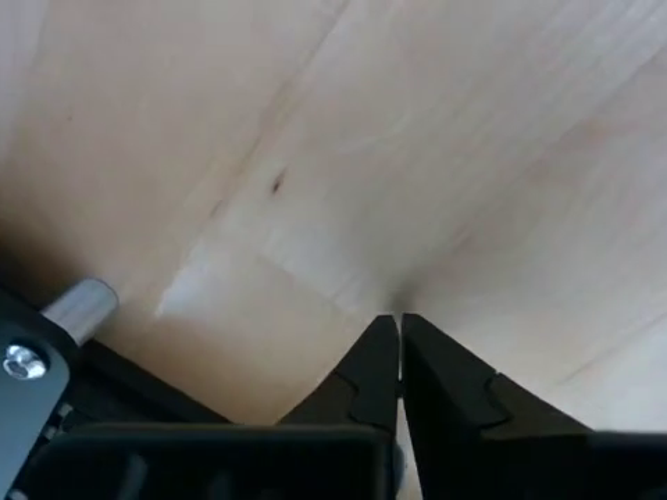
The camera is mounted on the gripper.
In terms of depth, which comes first from the camera: point 175,385 or point 63,360? Reply in plain English.
Point 63,360, it seems.
Quick one: depth of point 641,407? Reply in plain English.
It's roughly 4.6 inches from the lens.
What's the camera depth reading for point 9,418? Reply in plain English.
About 4.2 inches from the camera.
What's the depth of point 264,263 in this frame? Reply in plain English.
The depth is 4.3 inches.
Given point 143,440 and point 242,190, return the one farther from the camera. Reply in plain English.
Point 242,190 is the more distant one.
how far apart point 175,385 and point 63,360
Reply in plain English.
About 1.6 inches, straight-line.
